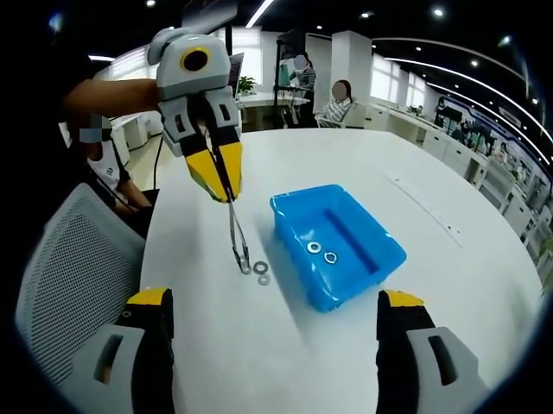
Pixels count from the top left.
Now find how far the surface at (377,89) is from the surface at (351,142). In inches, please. Close to 192.0 inches.
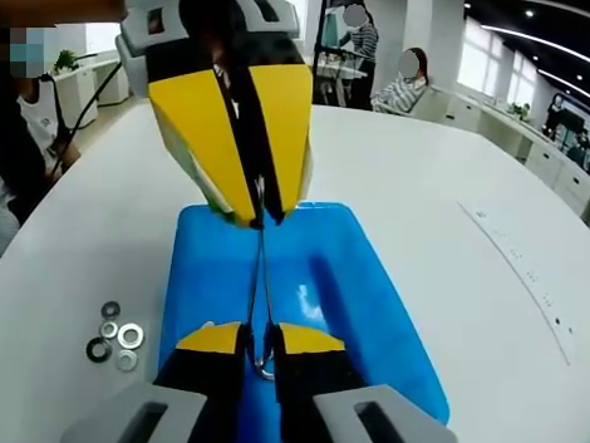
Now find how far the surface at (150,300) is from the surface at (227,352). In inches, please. Close to 4.6 inches.
